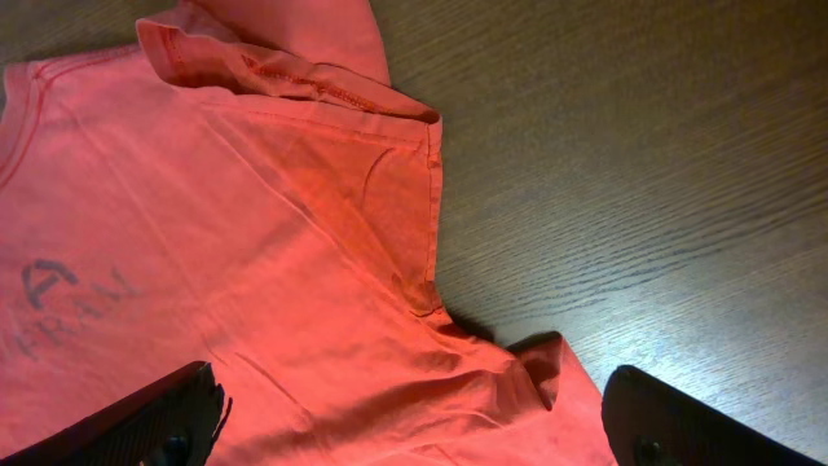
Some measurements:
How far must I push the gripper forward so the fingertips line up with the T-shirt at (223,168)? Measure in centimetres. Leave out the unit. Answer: 19.4
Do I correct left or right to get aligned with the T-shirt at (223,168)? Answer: left
